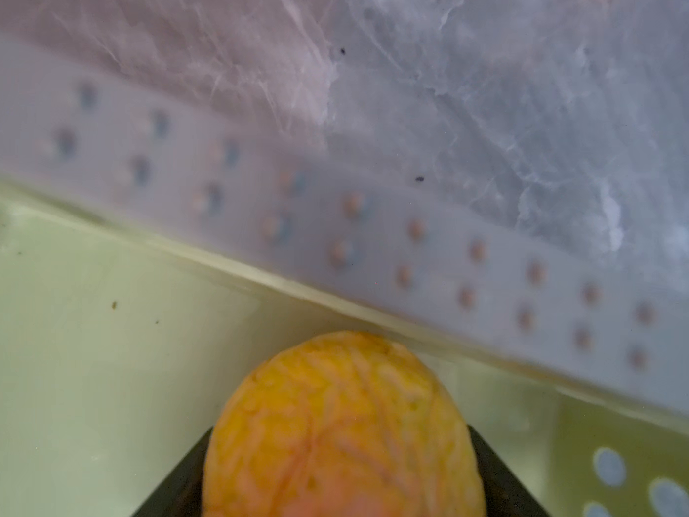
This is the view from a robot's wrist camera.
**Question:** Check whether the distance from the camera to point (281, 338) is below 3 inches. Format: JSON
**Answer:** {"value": false}

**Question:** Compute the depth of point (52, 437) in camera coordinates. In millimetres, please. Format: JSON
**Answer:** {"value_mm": 94}

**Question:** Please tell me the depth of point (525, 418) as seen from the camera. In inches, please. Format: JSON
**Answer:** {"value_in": 4.5}

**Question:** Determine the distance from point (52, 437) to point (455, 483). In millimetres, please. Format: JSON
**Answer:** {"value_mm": 109}

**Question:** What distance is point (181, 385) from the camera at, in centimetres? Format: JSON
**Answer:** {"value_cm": 10.0}

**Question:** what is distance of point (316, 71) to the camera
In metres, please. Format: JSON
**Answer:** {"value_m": 0.117}

